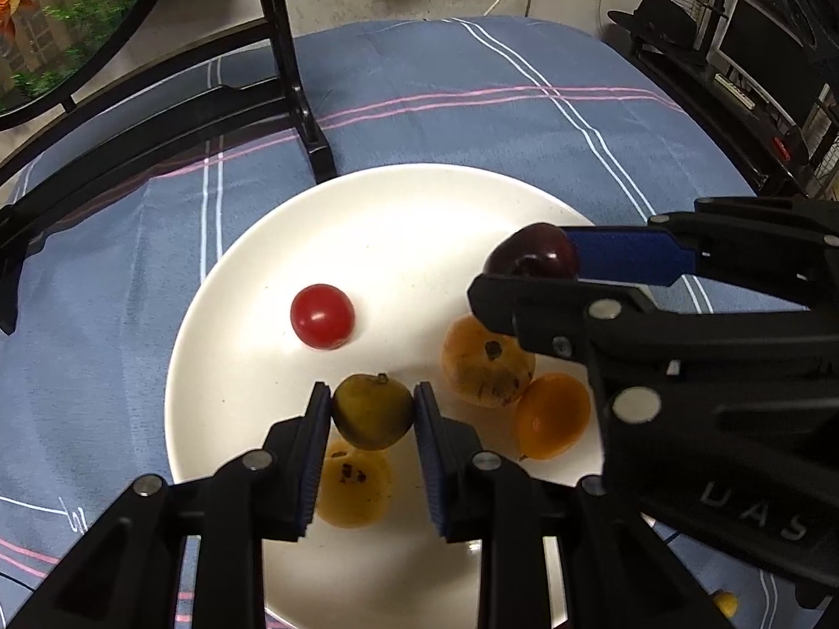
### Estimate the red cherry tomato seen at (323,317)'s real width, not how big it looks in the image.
3.1 cm

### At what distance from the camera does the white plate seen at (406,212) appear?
21.0 cm

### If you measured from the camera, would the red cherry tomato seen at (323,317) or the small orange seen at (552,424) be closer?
the small orange

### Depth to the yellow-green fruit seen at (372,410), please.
11.1 cm

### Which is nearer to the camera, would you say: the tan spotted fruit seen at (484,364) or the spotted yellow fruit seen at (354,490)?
the spotted yellow fruit

